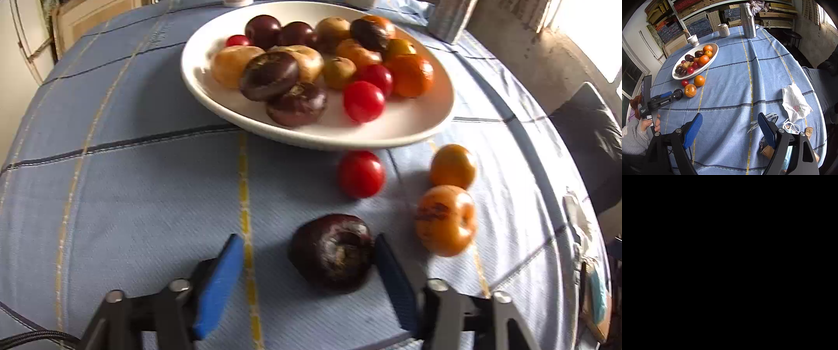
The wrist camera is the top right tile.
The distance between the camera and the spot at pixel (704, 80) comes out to 26.8 cm.
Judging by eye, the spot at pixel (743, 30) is 35.8 cm from the camera.
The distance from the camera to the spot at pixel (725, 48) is 36.8 cm.
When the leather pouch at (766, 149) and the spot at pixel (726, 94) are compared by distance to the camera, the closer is the leather pouch at (766, 149).
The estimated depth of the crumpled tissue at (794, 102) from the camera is 16.3 cm.
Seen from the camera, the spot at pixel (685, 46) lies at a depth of 56.5 cm.
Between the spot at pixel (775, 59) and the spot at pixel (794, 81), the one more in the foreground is the spot at pixel (794, 81).
